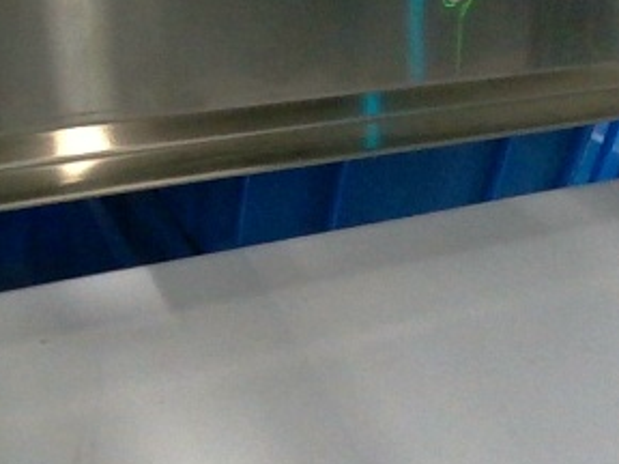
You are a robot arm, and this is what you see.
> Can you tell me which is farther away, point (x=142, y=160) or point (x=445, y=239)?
Point (x=445, y=239)
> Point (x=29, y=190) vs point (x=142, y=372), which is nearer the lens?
Point (x=29, y=190)
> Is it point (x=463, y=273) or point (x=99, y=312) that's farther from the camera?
Point (x=463, y=273)
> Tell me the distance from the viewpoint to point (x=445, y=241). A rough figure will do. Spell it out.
Fifty centimetres
